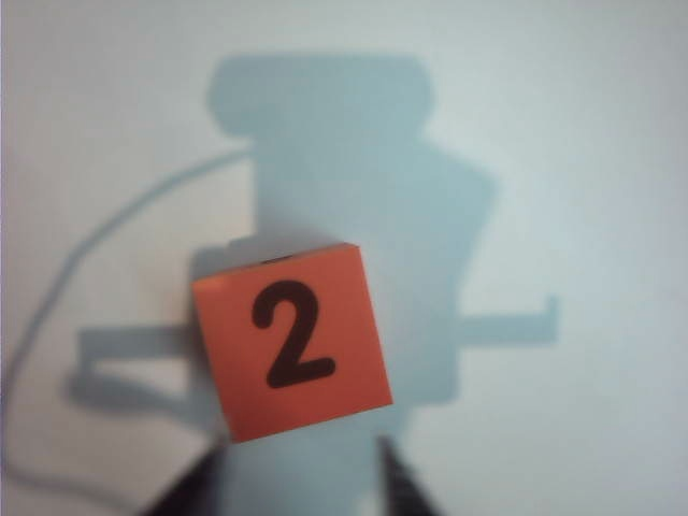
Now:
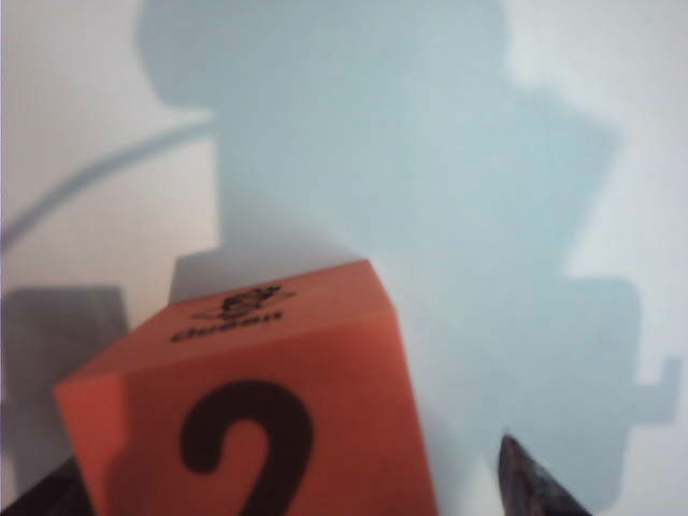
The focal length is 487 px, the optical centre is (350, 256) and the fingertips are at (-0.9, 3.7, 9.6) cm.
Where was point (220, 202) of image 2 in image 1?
[257, 205]
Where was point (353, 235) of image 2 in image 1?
[338, 228]
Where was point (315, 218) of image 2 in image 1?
[315, 217]
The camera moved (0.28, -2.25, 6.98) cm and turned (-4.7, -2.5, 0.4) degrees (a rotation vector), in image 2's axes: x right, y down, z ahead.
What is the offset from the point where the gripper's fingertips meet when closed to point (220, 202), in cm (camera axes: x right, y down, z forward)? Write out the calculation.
Same point in image 1: (257, 205)
Lens distortion: small
Corrected for the turn = (257, 205) rotated by (4.7, 2.5, -0.4) degrees = (277, 165)
Disparity in x = 277 - 220 = 57 px
Pixels from centre = 277 - 350 = -73 px
Depth = (focal length * move right - pixels from centre * move ahead) / disparity = (487 * 0.28 - (-73) * 6.98) / 57 = (136.36 - (-509.54)) / 57 = 645.9 / 57 = 11.3 cm
Right of the camera = (x - centre x) * depth / focal length = (220 - 350) * 11.3 / 487 = -3.0 cm
Down from the camera = (y - centre y) * depth / focal length = (202 - 256) * 11.3 / 487 = -1.3 cm
Offset = (right, down, depth) - fingertips = (-3.0, -1.3, 11.3) - (-0.9, 3.7, 9.6) = (-2.1, -5.0, 1.7) cm
Between the fingers? no
